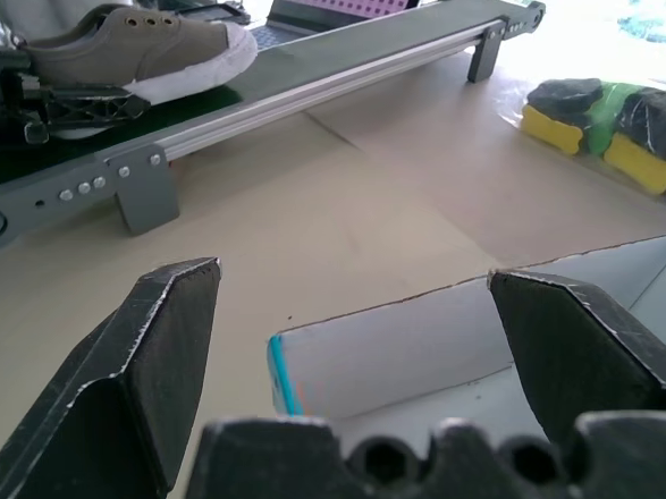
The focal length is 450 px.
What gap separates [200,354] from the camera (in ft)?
0.285

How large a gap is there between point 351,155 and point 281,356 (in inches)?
12.26

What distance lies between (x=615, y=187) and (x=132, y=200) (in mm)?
418

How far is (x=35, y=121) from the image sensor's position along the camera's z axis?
0.265 metres

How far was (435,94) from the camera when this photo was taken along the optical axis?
552 millimetres

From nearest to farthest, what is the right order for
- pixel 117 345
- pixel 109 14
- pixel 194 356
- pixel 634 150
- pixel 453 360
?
pixel 117 345, pixel 194 356, pixel 453 360, pixel 109 14, pixel 634 150

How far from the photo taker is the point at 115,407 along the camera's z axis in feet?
0.190

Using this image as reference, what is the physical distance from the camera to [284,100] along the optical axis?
0.375 m

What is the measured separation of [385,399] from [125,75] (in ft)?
0.891

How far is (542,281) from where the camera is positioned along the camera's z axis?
82mm

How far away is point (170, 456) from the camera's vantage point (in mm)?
67

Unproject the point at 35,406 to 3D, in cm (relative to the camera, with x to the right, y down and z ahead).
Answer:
(-3.7, 2.0, 5.4)

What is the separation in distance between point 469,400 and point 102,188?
26.5 centimetres

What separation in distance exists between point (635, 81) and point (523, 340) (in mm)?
444

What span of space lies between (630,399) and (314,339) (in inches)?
4.88

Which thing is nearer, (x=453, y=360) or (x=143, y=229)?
(x=453, y=360)

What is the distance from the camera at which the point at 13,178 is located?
0.264 metres

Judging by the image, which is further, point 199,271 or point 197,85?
point 197,85

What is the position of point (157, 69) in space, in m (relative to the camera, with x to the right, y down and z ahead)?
(-0.126, -0.129, 0.318)

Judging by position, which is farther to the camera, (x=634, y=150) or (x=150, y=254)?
(x=634, y=150)

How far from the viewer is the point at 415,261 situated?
336mm

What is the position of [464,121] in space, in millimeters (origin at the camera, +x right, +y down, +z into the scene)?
(148, -144, 507)

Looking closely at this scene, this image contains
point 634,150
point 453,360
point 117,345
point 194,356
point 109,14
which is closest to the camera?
point 117,345
